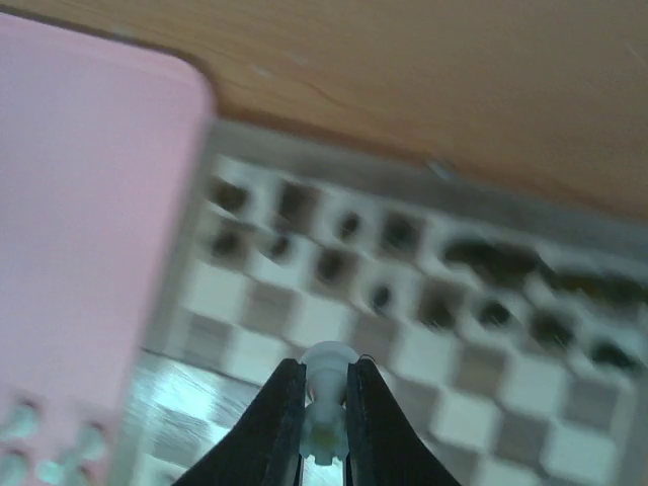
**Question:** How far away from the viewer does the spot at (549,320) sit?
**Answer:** Maybe 9in.

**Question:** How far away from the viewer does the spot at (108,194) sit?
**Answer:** Maybe 10in.

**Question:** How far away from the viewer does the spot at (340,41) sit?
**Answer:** Maybe 10in.

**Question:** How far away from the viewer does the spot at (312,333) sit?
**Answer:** Maybe 9in.

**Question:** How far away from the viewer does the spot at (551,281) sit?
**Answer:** Maybe 9in.

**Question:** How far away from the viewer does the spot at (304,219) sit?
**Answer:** Maybe 9in.

